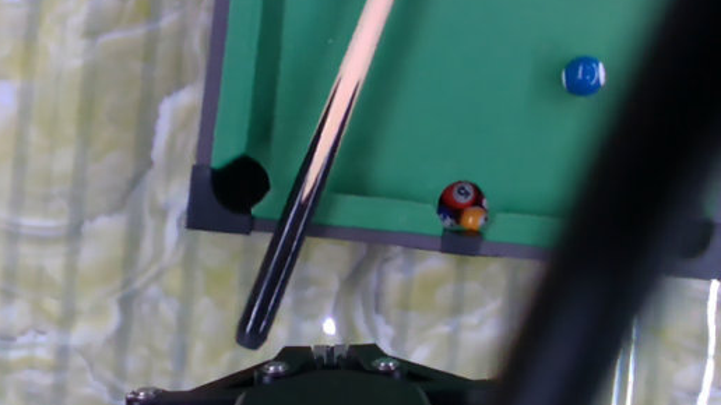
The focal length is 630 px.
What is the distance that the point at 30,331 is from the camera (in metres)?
0.44

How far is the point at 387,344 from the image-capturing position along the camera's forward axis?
473 mm

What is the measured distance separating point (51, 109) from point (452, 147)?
27.8 cm

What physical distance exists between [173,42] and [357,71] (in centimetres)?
15.0

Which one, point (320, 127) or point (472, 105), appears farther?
point (472, 105)

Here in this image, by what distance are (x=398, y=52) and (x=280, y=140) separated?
3.78 inches

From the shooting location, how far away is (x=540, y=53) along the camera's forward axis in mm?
422

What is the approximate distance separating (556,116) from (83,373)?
0.37 m

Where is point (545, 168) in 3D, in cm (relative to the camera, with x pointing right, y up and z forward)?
(12.3, 2.3, 42.6)

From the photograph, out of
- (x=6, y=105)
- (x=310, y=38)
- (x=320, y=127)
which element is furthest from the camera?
(x=6, y=105)

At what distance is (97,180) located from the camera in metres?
0.44

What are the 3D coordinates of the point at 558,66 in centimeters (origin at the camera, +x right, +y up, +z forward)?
(13.1, 9.0, 42.4)

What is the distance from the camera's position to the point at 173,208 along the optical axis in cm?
44.7

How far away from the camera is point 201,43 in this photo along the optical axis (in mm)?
445

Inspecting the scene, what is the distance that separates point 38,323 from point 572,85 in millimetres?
396

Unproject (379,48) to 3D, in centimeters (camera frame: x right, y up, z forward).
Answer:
(1.2, 10.0, 40.7)

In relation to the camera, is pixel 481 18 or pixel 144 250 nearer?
pixel 481 18

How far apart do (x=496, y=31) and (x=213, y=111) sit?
0.19 meters

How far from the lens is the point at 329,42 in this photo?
1.319ft

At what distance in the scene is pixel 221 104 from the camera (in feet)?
1.23

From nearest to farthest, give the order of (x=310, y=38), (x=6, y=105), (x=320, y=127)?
(x=320, y=127) < (x=310, y=38) < (x=6, y=105)

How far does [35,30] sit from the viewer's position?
0.43 meters
